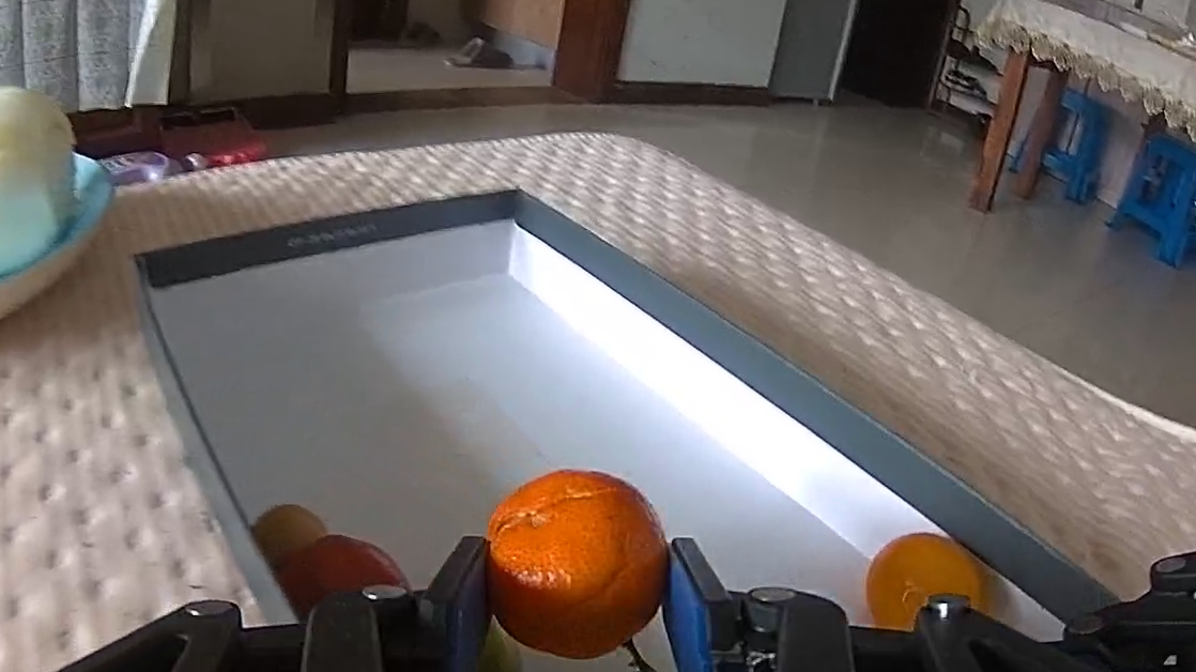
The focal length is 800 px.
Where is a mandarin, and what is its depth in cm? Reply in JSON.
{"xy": [578, 562], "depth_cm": 14.0}
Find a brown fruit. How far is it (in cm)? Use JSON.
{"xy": [291, 527], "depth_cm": 18.6}
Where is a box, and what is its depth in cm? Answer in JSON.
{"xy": [746, 350], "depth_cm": 27.1}
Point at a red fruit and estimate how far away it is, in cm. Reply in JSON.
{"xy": [337, 569], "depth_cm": 17.4}
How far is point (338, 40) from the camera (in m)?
2.003
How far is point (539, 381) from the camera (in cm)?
30.2
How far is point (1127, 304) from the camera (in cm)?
213.7
